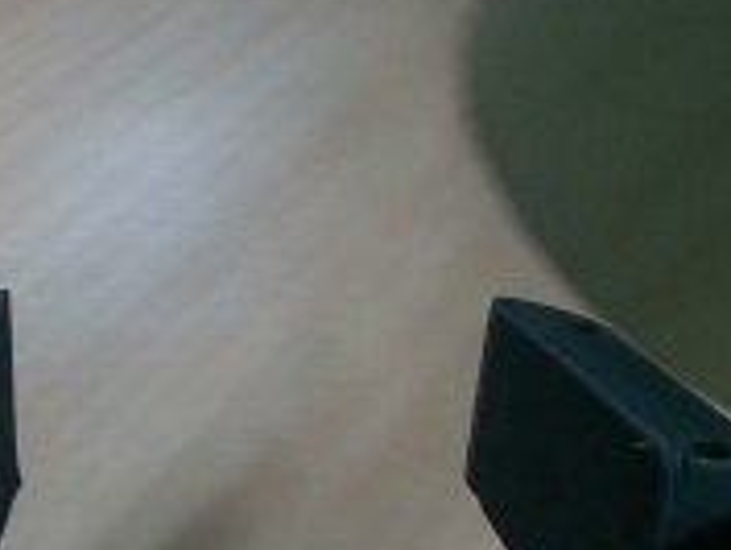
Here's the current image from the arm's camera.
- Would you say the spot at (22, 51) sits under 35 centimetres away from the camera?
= yes
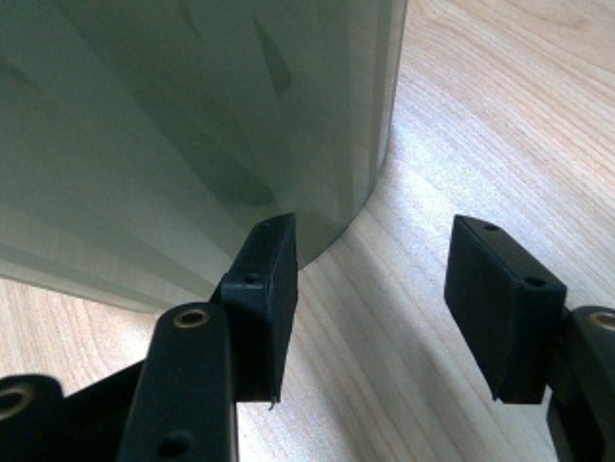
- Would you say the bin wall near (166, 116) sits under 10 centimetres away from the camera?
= yes
